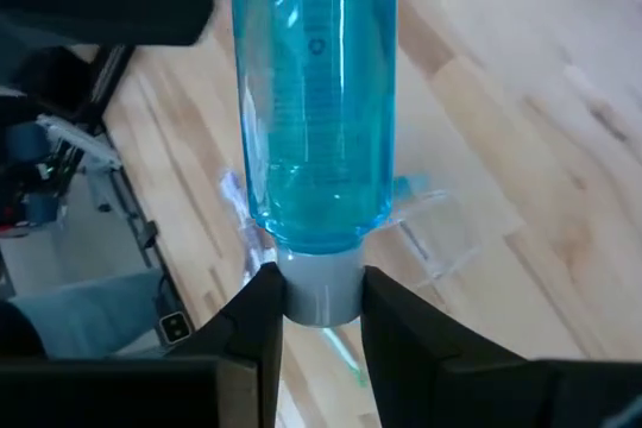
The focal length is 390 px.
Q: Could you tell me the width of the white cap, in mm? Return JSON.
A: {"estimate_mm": 19}
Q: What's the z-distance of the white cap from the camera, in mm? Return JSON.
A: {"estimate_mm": 91}
